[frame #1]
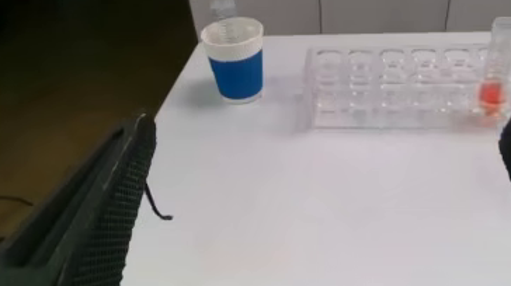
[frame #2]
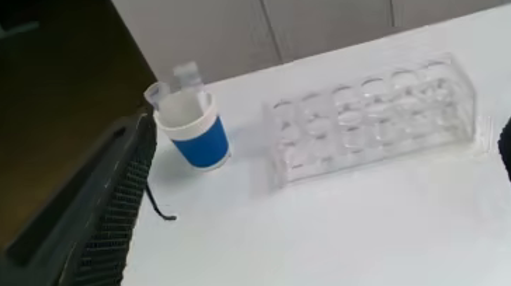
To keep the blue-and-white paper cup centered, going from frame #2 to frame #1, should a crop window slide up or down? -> Up
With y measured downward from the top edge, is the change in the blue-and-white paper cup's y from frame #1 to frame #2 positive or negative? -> Positive
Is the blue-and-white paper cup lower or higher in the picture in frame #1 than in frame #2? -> Higher
